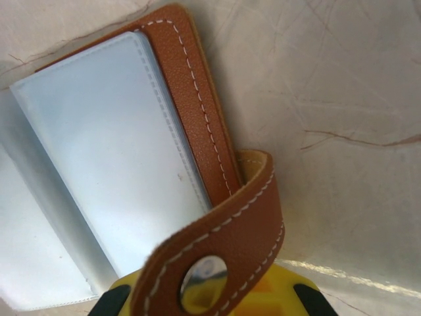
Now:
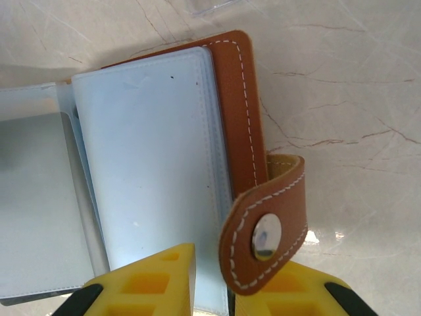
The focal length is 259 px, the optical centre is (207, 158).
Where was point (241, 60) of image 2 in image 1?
moved
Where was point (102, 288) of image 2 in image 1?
on the gripper
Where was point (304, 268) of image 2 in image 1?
on the gripper
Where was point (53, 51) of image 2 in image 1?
out of view
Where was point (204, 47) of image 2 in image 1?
moved
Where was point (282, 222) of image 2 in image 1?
on the gripper
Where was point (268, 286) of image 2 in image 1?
on the gripper
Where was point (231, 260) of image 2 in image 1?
on the gripper
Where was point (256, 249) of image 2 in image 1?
on the gripper
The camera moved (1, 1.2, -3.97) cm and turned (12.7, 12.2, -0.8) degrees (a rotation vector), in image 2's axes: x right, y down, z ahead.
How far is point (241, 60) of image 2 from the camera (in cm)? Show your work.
Same point in image 1: it moved, so can't triangulate
Depth by eye ≈ 8.2 cm
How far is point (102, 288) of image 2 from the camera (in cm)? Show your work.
Same point in image 1: it moves with the camera, so can't triangulate
Depth by eye ≈ 6.1 cm
